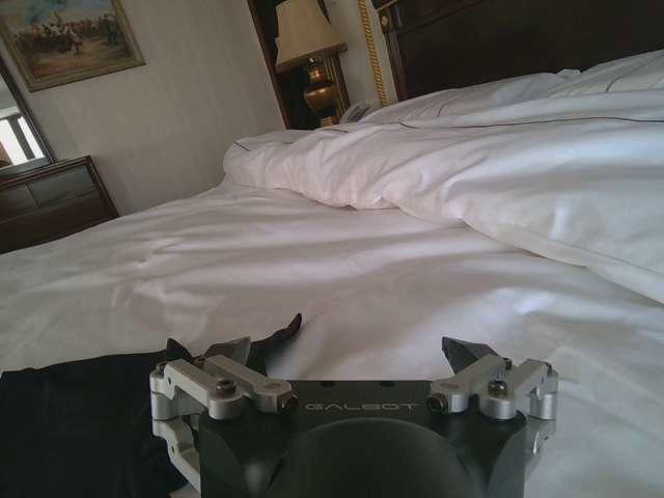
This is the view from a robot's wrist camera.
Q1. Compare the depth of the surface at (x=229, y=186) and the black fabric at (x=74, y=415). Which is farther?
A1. The surface at (x=229, y=186) is the farther one.

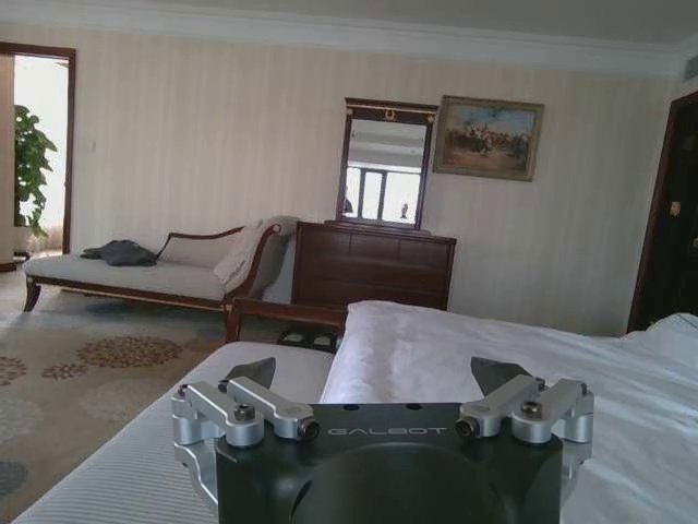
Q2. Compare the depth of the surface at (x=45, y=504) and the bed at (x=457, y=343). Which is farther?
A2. The bed at (x=457, y=343) is the farther one.

